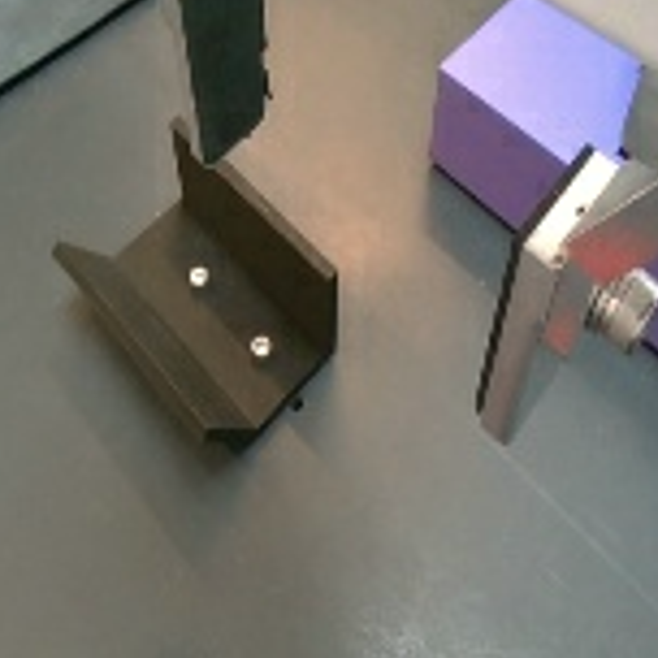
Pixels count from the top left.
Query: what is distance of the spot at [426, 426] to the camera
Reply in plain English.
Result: About 13.4 inches from the camera.
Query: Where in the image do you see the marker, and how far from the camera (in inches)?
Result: There isn't a marker in this view.
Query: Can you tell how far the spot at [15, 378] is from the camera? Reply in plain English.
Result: It's about 13.7 inches away.
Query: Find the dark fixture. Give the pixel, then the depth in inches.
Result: [201, 309], 14.3 inches
